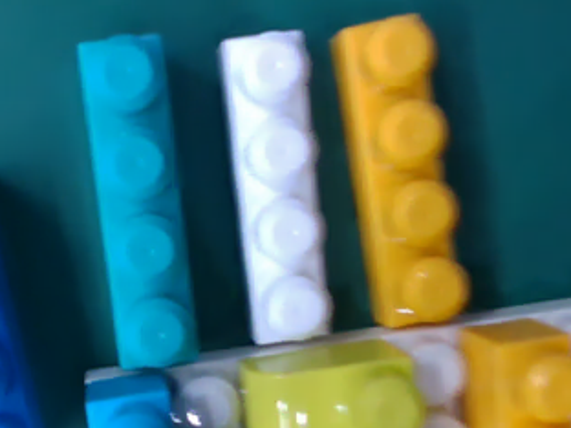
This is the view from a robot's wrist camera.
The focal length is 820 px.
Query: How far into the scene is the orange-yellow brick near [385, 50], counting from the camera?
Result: About 320 mm.
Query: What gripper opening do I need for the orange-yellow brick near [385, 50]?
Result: About 36 mm.
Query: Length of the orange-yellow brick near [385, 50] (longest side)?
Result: About 119 mm.
